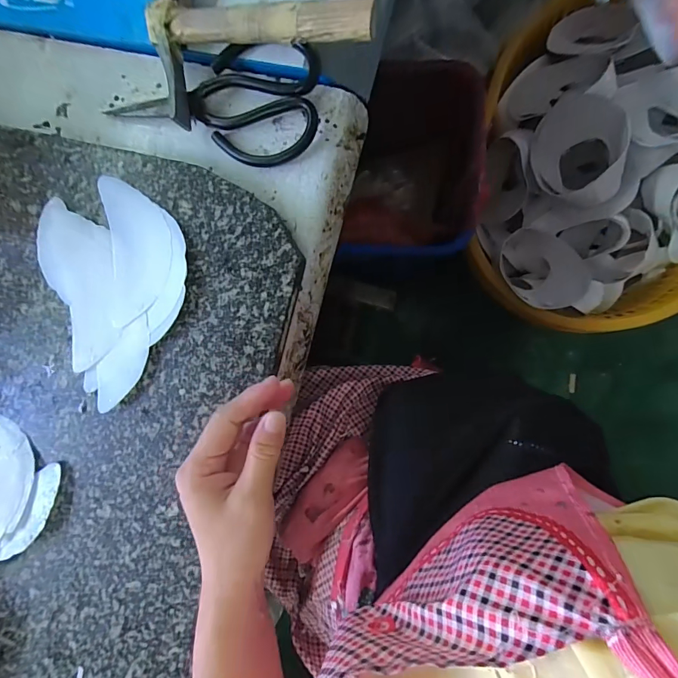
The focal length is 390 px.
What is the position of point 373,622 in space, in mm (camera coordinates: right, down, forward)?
(18, 149, 204)

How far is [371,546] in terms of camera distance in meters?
0.34

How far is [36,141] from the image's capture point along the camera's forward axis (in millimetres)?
330

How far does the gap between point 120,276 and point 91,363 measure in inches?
3.02

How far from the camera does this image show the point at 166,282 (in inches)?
12.23

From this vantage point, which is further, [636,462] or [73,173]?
[636,462]

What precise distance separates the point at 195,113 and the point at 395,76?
740 millimetres

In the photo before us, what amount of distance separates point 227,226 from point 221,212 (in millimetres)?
12

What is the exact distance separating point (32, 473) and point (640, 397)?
47.50 inches

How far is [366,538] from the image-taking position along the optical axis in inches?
13.49

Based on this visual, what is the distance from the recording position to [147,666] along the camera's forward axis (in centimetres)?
32.2

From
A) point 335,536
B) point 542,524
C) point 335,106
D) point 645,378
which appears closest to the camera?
point 542,524

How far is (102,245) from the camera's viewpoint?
0.32 metres

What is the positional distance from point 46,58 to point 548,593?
0.54 metres

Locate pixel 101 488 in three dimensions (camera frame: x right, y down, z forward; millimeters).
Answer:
(-199, 125, 326)

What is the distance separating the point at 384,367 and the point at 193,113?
0.983 ft

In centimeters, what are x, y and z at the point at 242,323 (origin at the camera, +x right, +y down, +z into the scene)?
(-7.7, -1.3, 31.0)

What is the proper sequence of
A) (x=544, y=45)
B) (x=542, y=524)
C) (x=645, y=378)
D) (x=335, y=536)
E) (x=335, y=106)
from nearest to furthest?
1. (x=542, y=524)
2. (x=335, y=106)
3. (x=335, y=536)
4. (x=544, y=45)
5. (x=645, y=378)

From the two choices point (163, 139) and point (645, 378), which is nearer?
point (163, 139)

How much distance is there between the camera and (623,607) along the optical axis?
148mm

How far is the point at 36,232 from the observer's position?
328mm

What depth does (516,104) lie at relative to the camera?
71.3cm

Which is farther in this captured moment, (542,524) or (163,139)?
(163,139)
